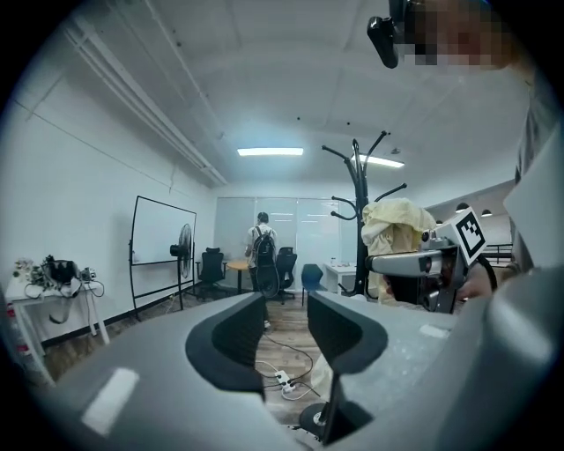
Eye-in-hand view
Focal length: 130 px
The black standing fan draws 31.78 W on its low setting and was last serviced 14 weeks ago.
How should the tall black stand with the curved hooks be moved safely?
Grip it by its central pole and keep it upright so that it doesn't tip over.

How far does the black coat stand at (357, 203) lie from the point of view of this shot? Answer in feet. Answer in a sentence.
The black coat stand at (357, 203) is at a depth of 1.6 feet.

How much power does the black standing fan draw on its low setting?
31.78 W

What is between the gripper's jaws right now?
Nothing, the jaws are open and empty.

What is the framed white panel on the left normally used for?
It is a whiteboard, used for writing and drawing with markers.

